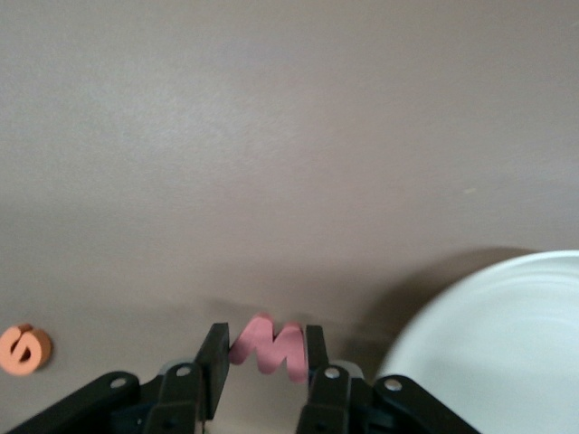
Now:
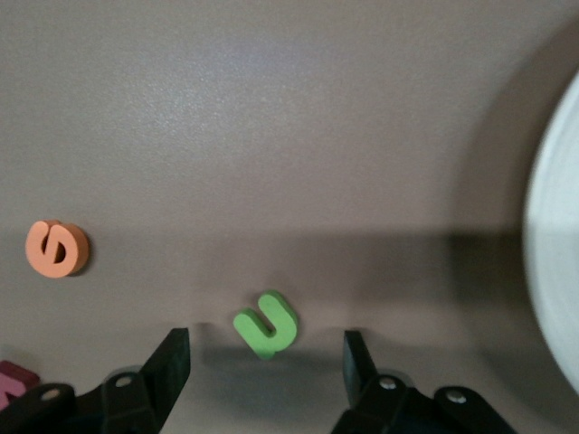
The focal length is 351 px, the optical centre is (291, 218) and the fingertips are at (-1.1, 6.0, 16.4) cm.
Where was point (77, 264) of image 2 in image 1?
[41, 360]
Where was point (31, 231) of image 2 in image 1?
[4, 334]
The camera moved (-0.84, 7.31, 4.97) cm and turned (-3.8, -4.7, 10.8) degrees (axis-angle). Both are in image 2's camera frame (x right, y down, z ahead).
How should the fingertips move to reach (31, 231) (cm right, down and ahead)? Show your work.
Match in image 1: (4, 334)
Lens distortion: small
With the camera's turn undone = (4, 334) rotated by (3.8, 4.7, -10.8) degrees = (77, 348)
Parallax in y = 348 − 231 = 117 px
Pixels from centre = 348 − 218 = 130 px
Depth = (focal length × move down − pixels from centre × move ahead) ÷ parallax = (351 × 7.31 − 130 × 4.97) ÷ 117 = (2565.81 − 646.1) ÷ 117 = 1919.71 ÷ 117 = 16.4 cm
Right of the camera ≈ -12.3 cm
Down from the camera ≈ 0.6 cm
Offset = (right, down, depth) − fingertips = (-12.3, 0.6, 16.4) − (-1.1, 6.0, 16.4) = (-11.2, -5.4, 0.0) cm
Between the fingers? no
